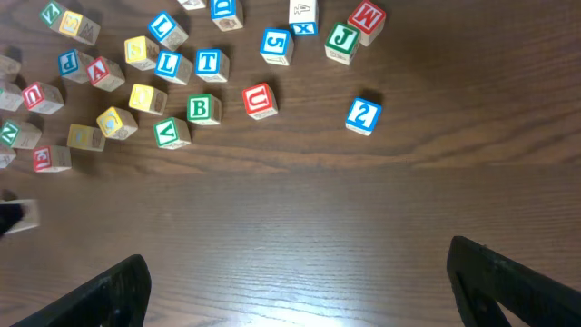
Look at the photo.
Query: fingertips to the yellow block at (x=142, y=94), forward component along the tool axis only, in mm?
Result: 292 millimetres in the pointing direction.
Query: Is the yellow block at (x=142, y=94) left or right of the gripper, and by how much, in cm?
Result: 18.2 centimetres to the left or so.
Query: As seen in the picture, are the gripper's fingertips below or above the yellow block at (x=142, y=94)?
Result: The gripper's fingertips appear below the yellow block at (x=142, y=94) in the picture.
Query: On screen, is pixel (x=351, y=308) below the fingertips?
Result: Yes.
